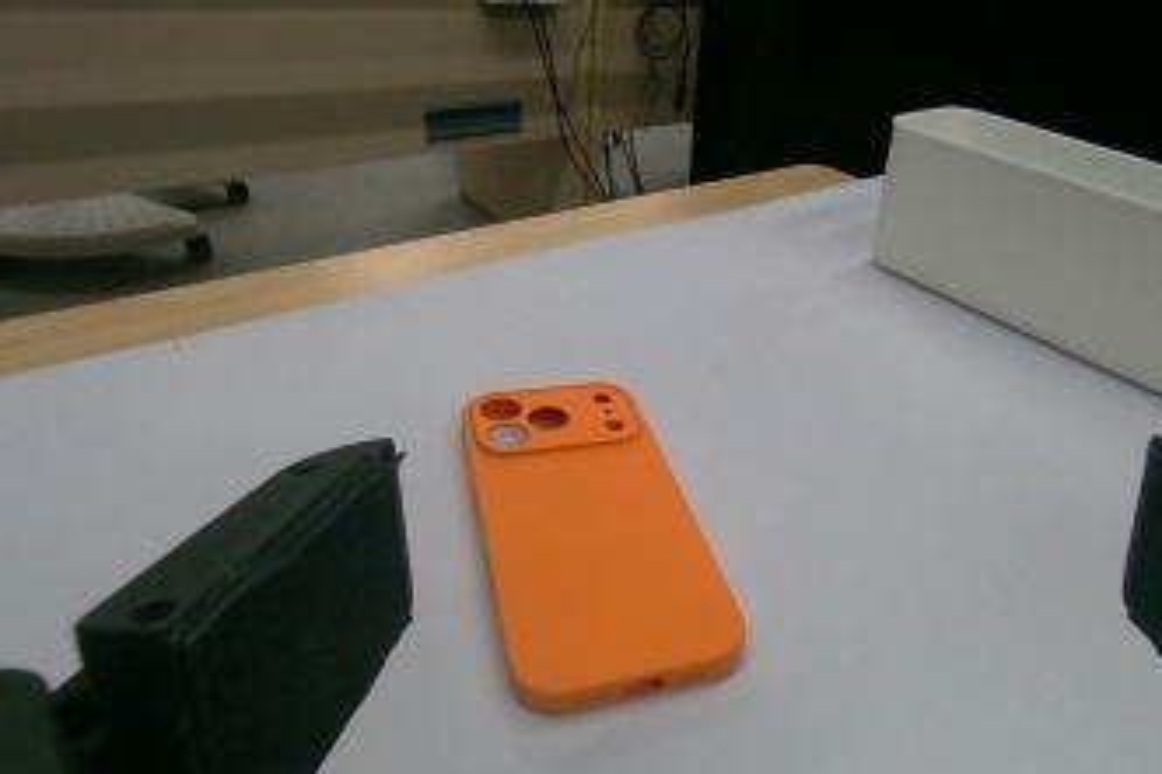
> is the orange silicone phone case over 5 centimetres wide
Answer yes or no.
Yes.
